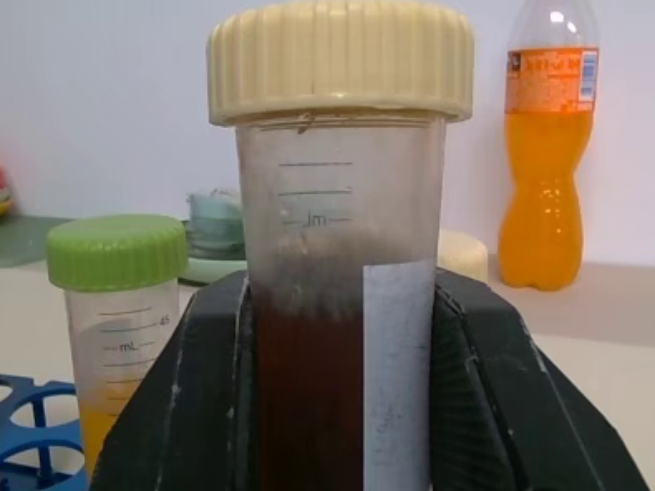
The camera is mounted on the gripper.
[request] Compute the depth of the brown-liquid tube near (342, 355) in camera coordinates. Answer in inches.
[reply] 3 in
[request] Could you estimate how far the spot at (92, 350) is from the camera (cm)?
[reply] 16 cm
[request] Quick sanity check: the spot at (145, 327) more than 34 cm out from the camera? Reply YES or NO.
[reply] NO
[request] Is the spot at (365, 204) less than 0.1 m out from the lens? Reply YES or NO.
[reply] YES
